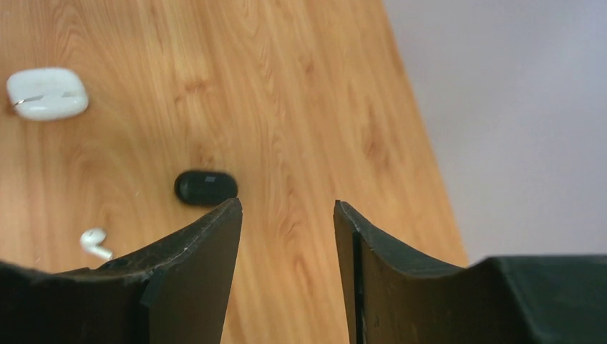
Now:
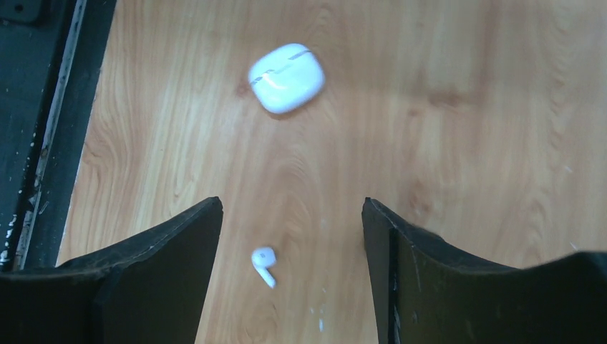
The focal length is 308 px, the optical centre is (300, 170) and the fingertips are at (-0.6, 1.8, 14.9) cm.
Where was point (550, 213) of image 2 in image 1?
[285, 140]
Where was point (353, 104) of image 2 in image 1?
[129, 101]
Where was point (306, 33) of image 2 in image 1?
[63, 54]
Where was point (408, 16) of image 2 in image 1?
[149, 35]
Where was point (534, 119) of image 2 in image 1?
[255, 89]
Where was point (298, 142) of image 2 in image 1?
[90, 140]
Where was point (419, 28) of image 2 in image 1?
[160, 42]
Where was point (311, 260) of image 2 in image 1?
[137, 224]
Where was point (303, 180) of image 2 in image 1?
[105, 167]
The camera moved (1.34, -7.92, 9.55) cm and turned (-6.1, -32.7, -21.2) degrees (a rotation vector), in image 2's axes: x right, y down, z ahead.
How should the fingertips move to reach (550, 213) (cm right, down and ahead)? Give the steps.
Match in image 1: (285, 140)
Lens distortion: small
Corrected for the turn = (285, 140) rotated by (6.1, 32.7, 21.2) degrees = (497, 132)
Parallax in y = 132 - 213 = -81 px
Pixels from centre = 132 - 170 = -38 px
Depth = (focal length · move down - pixels from centre · move ahead) / parallax = (308 · (-7.92) - (-38) · 9.55) / (-81) = (-2439.36 - (-362.9)) / (-81) = -2076.46 / (-81) = 25.6 cm
Right of the camera ≈ 21.1 cm
Down from the camera ≈ 3.7 cm
Offset = (right, down, depth) - fingertips = (21.1, 3.7, 25.6) - (-0.6, 1.8, 14.9) = (21.7, 1.9, 10.7) cm
Would the fingertips close on that exact spot? no
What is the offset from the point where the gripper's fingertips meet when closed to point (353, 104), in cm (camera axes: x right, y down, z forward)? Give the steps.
Match in image 1: (129, 101)
Lens distortion: small
Corrected for the turn = (129, 101) rotated by (6.1, 32.7, 21.2) degrees = (353, 52)
Parallax in y = 52 - 104 = -52 px
Pixels from centre = 52 - 170 = -118 px
Depth = (focal length · move down - pixels from centre · move ahead) / parallax = (308 · (-7.92) - (-118) · 9.55) / (-52) = (-2439.36 - (-1126.9)) / (-52) = -1312.46 / (-52) = 25.2 cm
Right of the camera = (x - centre x) · depth / focal length = (353 - 300) · 25.2 / 308 = 4.3 cm
Down from the camera = (y - centre y) · depth / focal length = (104 - 170) · 25.2 / 308 = -5.4 cm
Offset = (right, down, depth) - fingertips = (4.3, -5.4, 25.2) - (-0.6, 1.8, 14.9) = (4.9, -7.2, 10.3) cm
Would the fingertips close on that exact spot? no
